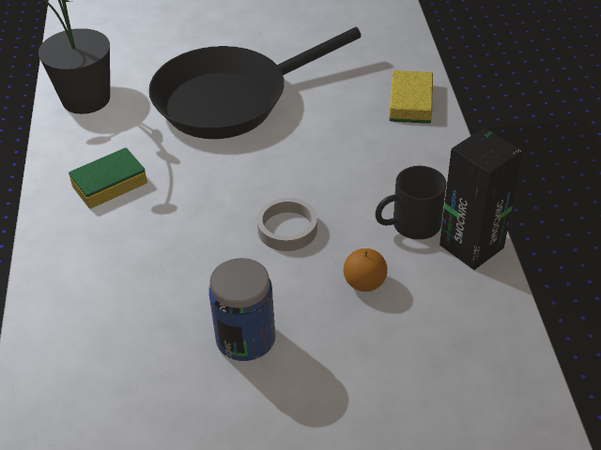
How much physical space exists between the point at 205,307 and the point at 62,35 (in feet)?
2.032

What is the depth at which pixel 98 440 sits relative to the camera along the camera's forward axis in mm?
1176

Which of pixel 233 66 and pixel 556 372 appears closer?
pixel 556 372

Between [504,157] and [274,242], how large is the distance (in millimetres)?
367

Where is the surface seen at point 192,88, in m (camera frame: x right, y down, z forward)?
(-0.199, -0.251, 1.690)

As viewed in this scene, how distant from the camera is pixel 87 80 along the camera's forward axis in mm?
1589

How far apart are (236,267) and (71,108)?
1.981 feet

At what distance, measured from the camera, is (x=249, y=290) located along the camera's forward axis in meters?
1.179

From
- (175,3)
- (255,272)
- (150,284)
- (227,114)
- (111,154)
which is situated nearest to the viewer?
(255,272)

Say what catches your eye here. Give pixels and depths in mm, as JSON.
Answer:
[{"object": "pan", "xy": [227, 87], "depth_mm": 1689}, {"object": "box", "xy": [479, 197], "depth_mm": 1269}]

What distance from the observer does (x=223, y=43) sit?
1.797m

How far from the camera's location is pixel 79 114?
5.412 feet

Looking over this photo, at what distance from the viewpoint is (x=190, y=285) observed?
135.7 cm

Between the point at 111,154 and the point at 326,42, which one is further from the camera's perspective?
the point at 326,42

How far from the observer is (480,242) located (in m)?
1.325

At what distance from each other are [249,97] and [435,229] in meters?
0.460

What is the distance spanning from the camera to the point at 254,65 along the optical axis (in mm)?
1700

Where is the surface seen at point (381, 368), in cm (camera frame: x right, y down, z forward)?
(11.0, 19.5, 124.4)
